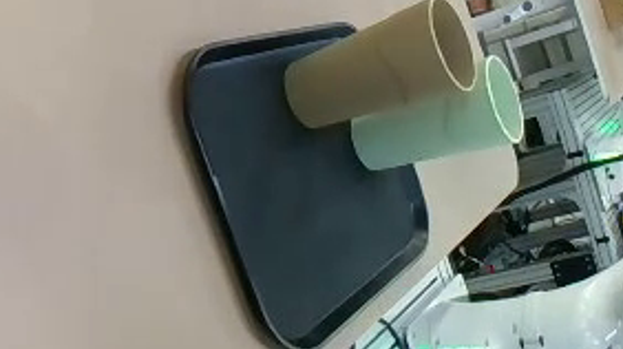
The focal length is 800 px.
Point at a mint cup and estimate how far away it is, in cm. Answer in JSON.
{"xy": [473, 120], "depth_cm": 72.8}
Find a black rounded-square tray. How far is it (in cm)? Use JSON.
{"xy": [321, 230], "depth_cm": 72.2}
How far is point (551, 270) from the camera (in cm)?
266.8
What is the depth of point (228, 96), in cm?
65.2
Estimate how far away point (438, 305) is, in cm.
120.9
